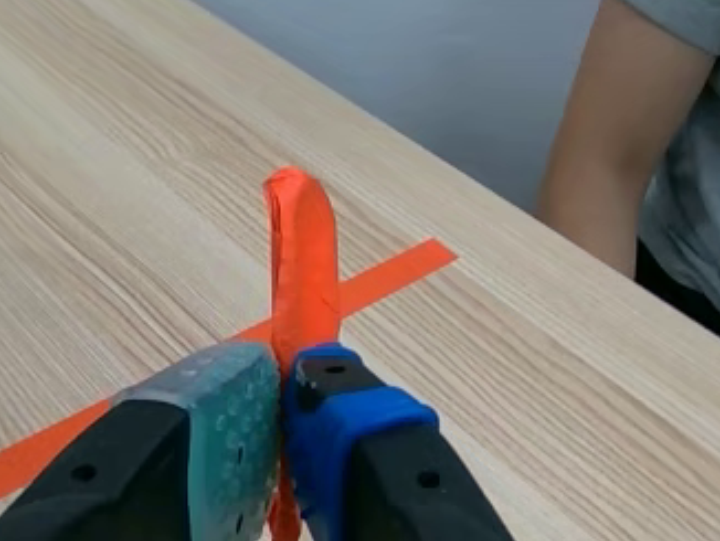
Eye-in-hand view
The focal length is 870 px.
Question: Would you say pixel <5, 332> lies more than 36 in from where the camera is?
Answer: No

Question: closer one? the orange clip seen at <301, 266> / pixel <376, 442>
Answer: Pixel <376, 442>

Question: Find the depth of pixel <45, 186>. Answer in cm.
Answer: 45.6 cm

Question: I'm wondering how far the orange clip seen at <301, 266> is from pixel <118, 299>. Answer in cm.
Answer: 28.1 cm

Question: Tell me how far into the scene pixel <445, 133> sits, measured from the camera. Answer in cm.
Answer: 99.8 cm

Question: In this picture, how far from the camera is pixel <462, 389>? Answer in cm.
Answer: 37.7 cm

